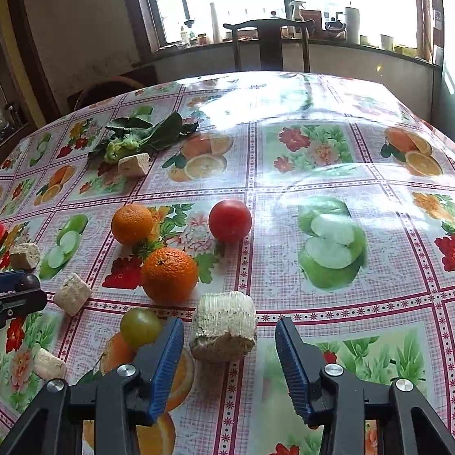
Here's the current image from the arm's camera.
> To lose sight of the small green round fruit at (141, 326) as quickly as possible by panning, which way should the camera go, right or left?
right
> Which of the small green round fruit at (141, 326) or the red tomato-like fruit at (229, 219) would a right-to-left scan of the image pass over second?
the small green round fruit
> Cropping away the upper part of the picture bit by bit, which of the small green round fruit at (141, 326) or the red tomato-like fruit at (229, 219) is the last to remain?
the small green round fruit
